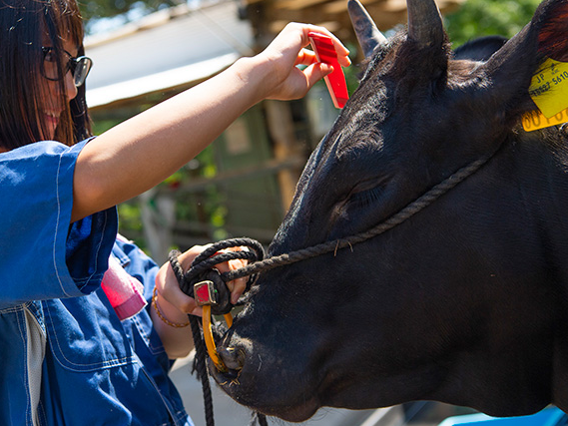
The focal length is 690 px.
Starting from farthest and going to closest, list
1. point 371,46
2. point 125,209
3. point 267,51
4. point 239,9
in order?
point 125,209, point 239,9, point 371,46, point 267,51

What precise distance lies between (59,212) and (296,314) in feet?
1.99

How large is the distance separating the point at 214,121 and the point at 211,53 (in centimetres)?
625

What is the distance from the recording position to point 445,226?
1.58 metres

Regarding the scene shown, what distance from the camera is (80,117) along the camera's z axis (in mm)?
1972

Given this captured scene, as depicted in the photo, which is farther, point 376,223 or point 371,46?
point 371,46

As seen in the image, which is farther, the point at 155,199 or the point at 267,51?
the point at 155,199

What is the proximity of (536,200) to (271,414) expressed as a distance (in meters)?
0.78

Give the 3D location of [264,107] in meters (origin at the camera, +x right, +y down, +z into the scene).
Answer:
(-0.28, -1.48, 9.60)

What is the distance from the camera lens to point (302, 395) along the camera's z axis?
158 centimetres

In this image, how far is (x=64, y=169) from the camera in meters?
1.26

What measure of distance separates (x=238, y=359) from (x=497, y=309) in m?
0.60

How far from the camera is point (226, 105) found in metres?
1.34

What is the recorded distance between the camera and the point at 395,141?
1568 mm

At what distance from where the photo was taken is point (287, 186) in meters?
8.12

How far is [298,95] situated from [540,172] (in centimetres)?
60

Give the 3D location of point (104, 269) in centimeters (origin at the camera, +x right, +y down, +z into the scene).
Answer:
(-36, 12, 139)

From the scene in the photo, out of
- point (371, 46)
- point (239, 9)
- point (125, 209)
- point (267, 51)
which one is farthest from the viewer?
point (125, 209)

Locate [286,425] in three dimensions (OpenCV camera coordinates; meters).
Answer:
(0.01, 0.62, 2.02)

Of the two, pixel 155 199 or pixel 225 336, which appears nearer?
pixel 225 336

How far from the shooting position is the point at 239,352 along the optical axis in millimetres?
1570

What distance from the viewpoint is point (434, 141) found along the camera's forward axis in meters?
1.57

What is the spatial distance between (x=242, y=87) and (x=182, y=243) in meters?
8.56
